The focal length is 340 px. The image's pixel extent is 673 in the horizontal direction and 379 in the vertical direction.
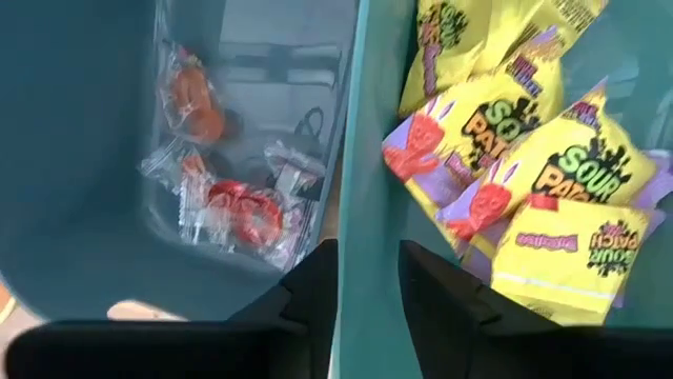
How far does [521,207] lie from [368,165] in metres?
0.07

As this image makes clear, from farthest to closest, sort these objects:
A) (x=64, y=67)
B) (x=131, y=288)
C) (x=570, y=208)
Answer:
(x=131, y=288) → (x=64, y=67) → (x=570, y=208)

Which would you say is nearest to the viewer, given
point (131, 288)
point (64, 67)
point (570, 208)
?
point (570, 208)

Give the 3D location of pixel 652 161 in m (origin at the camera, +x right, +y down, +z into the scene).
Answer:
(0.131, -0.012, 0.140)

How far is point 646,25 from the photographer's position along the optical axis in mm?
138

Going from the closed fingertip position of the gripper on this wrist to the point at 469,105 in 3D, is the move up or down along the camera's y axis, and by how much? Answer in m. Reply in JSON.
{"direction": "up", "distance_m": 0.053}

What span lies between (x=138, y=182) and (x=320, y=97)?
0.12m

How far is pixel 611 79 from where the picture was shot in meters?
0.14

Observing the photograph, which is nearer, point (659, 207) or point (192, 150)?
point (659, 207)

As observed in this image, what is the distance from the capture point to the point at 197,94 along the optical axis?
0.19 meters

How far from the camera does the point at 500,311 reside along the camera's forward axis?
0.06 m

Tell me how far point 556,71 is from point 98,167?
0.23 meters

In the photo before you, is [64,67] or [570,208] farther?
[64,67]

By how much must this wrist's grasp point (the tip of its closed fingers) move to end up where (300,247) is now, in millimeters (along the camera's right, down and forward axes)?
(-29, 10, 63)

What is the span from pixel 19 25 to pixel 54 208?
0.09 metres

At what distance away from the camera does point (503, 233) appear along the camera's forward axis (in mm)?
144

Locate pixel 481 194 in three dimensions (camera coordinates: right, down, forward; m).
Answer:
(0.060, 0.001, 0.140)

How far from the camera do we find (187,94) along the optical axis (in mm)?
191

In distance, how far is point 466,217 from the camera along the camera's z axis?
0.14m

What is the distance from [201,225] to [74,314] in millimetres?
71

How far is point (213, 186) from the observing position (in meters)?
0.19

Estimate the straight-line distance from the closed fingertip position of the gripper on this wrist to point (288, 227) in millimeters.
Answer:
75

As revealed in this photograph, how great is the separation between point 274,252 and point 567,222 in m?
0.13

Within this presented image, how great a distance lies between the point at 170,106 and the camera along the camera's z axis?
0.19 meters

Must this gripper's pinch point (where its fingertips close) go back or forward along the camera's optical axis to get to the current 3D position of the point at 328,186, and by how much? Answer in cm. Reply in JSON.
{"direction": "forward", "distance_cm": 6.5}

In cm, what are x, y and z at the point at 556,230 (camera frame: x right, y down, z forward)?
(9.0, 1.6, 13.8)

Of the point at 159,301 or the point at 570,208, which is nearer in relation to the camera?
the point at 570,208
